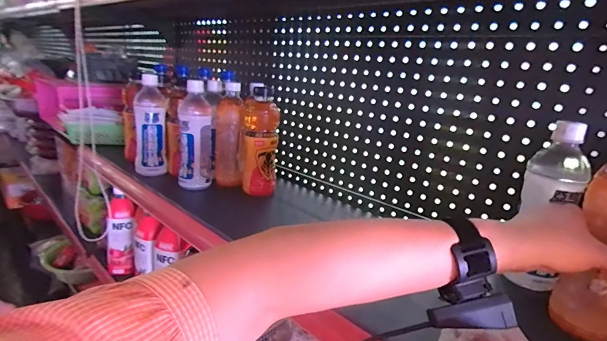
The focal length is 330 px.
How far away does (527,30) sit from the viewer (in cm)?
44.3

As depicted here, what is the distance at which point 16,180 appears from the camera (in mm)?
2108

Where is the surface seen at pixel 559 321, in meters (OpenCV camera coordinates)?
(0.282, 0.167, 0.366)

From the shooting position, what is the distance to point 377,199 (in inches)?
10.92

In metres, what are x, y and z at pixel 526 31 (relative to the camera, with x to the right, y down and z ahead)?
(0.298, -0.186, 0.443)

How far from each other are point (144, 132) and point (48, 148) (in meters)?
1.408

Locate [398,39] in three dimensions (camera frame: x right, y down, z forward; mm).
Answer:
(161, -221, 560)

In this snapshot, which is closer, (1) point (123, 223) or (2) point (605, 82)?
(2) point (605, 82)

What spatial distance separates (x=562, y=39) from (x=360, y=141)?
342 millimetres

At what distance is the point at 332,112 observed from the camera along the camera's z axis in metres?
0.295

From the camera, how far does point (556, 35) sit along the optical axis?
0.423 m

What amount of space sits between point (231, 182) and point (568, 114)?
0.577m

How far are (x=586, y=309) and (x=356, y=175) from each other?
0.290m

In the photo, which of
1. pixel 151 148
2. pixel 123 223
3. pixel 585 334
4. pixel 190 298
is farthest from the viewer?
pixel 123 223

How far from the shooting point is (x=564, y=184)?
39.5cm

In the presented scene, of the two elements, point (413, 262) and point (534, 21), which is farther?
point (534, 21)

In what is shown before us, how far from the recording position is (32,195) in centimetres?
200.9

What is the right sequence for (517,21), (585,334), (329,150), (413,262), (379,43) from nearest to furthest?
(413,262) < (329,150) < (585,334) < (517,21) < (379,43)

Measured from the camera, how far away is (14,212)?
185.7cm

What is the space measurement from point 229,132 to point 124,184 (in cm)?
33.2

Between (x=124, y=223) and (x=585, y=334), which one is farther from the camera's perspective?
(x=124, y=223)

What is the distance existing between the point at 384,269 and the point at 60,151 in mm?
1784

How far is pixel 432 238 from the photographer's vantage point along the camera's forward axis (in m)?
0.282
